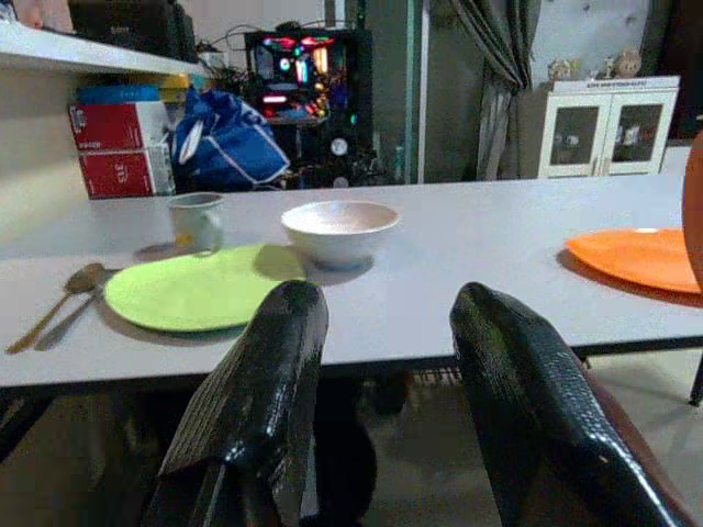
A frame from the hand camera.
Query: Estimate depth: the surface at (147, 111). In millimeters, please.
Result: approx. 1001 mm
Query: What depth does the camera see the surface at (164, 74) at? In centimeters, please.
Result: approx. 102.7 cm
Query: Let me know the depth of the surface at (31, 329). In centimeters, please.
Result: approx. 43.9 cm
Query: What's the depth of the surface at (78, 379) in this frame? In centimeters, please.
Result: approx. 36.3 cm
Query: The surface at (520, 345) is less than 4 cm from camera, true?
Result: nope
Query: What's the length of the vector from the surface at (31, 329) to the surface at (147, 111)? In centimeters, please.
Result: approx. 71.0 cm
